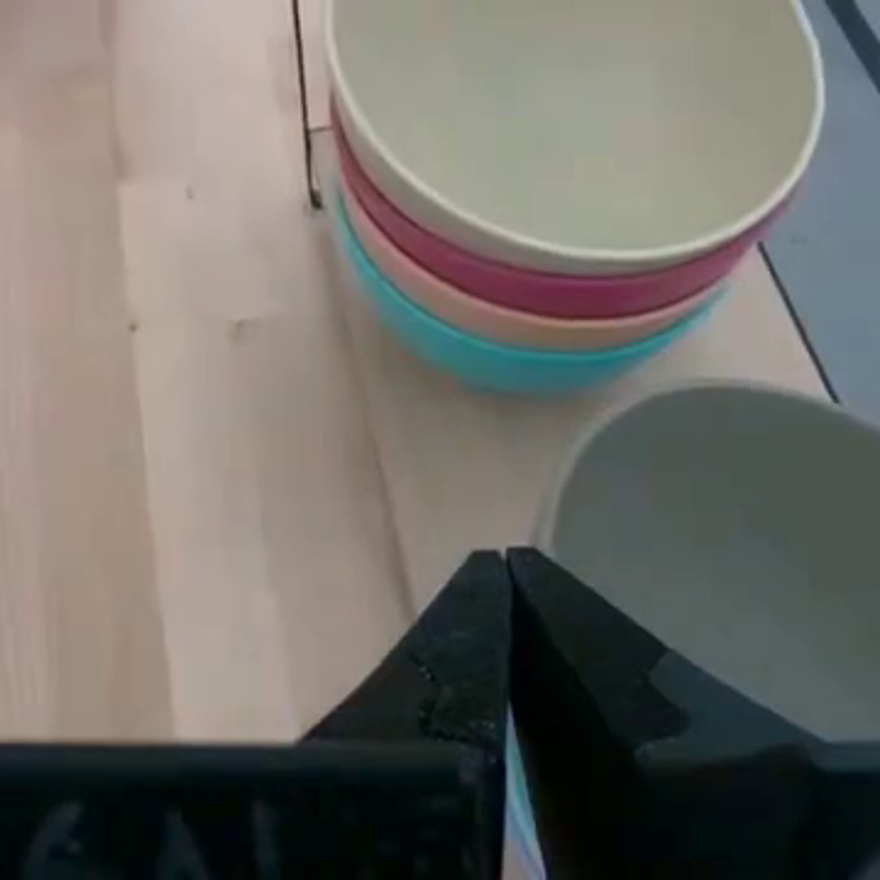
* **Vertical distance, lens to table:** 33.3 cm.
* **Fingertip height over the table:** 22.6 cm.
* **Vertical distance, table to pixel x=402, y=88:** 13.6 cm.
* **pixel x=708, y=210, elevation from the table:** 13.1 cm.
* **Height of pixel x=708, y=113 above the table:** 14.2 cm.
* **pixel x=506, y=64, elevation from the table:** 13.1 cm.
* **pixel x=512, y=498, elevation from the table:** 4.2 cm.
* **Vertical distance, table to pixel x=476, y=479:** 4.2 cm.
